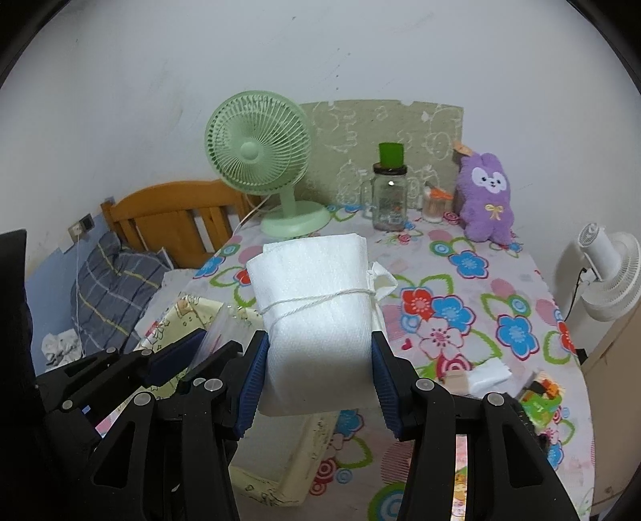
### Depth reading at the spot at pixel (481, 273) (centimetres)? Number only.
37.7

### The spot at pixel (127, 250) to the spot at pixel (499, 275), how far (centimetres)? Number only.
139.8

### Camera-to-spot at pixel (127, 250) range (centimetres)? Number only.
93.8

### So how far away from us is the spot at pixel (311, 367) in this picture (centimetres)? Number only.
10.3

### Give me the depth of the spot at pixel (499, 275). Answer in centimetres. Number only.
36.7

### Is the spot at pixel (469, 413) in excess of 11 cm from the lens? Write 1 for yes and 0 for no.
0

